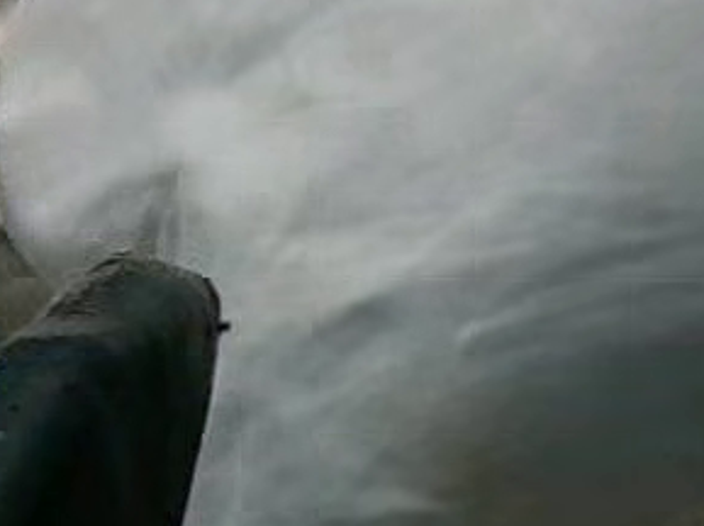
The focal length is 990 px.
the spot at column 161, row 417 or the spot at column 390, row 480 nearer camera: spot at column 161, row 417
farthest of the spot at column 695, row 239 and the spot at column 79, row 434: spot at column 695, row 239
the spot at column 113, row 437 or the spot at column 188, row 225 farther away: spot at column 188, row 225
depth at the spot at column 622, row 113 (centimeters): 16.7
